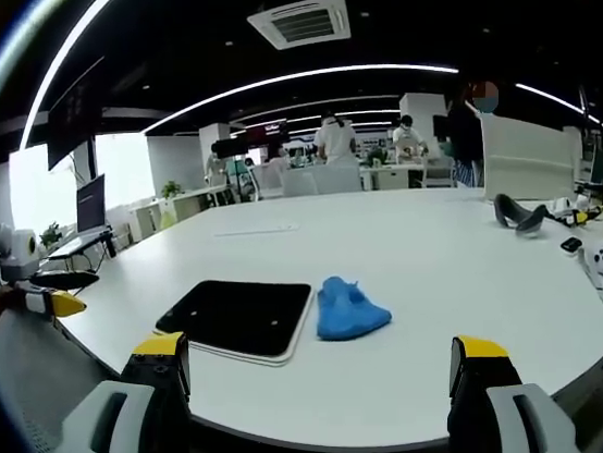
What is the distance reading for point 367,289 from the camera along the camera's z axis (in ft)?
1.076

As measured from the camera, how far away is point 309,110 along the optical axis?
5.857 meters

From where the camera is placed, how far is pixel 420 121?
16.392ft

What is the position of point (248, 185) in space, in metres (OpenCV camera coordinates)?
(-1.060, -0.824, 4.462)

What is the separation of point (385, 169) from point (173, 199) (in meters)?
3.430

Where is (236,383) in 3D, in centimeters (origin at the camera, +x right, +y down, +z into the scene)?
(-6.9, 16.1, 18.8)

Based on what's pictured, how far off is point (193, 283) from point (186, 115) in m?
6.295

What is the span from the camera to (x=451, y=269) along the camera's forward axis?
0.325 metres

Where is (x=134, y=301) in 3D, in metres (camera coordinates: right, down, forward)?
(-0.357, 0.153, 0.370)

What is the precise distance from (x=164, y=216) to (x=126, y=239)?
5.085 ft

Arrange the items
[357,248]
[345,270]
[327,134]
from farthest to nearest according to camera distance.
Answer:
[327,134] → [357,248] → [345,270]

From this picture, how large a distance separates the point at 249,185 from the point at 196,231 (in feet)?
12.179

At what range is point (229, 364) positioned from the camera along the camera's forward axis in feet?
0.710

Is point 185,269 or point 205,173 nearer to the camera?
point 185,269

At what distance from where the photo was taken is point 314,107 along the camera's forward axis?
230.21 inches

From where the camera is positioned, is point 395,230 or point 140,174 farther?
point 140,174

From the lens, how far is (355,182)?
1.258 m

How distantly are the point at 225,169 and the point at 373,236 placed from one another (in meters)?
4.576

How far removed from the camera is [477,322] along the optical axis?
0.197 metres

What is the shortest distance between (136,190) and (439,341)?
5.904 metres

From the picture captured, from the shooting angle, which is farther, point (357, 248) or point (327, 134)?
point (327, 134)

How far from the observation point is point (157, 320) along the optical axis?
0.996 ft

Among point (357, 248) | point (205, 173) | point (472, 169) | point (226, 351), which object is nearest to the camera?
point (226, 351)
